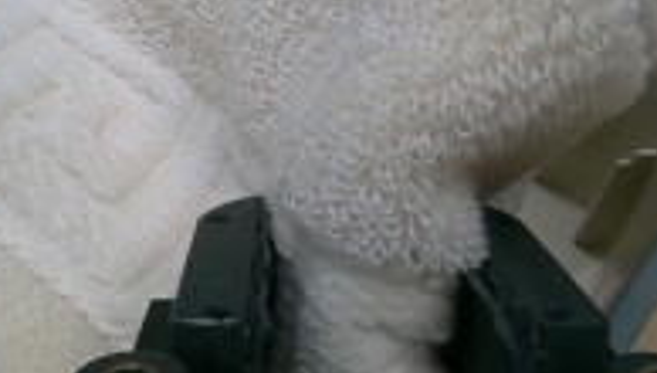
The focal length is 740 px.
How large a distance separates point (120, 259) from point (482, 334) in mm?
52

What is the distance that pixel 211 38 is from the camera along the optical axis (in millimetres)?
104

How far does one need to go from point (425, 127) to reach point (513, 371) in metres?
0.026

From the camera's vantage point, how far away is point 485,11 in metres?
0.076

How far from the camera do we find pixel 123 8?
0.118m

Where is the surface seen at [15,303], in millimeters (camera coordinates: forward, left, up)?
(97, 43, -16)

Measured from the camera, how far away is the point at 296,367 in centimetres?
8.1

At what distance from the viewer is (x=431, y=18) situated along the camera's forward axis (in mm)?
78

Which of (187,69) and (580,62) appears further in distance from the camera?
(187,69)

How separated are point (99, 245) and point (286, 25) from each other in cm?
4.0

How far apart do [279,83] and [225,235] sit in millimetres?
23

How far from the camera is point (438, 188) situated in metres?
0.078

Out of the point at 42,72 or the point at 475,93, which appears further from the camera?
the point at 42,72

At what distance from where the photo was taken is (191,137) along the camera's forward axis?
0.111 m

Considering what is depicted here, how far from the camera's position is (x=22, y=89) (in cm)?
11.4

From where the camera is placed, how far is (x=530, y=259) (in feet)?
0.262

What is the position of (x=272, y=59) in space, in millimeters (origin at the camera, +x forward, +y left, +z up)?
(95, 7, 16)

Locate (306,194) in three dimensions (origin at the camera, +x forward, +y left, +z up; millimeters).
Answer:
(80, 3, -1)

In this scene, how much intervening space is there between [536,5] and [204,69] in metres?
0.050

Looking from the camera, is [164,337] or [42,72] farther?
[42,72]
